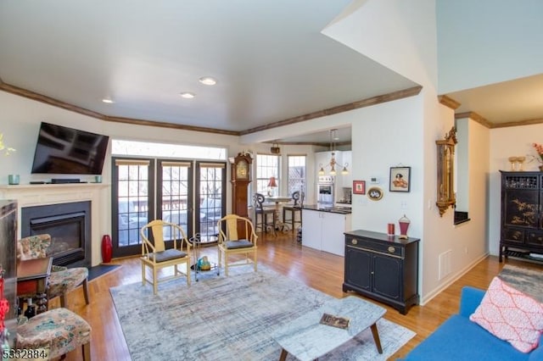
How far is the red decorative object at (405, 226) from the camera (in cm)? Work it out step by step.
Edges: (404, 214), (404, 239)
Actual size: about 30.4 cm
Size in the image = 239 - 214 = 25 px
Focal length: about 280 px
Depth = focal length * actual size / size in the image = 280 * 30.4 / 25 = 340.5 cm
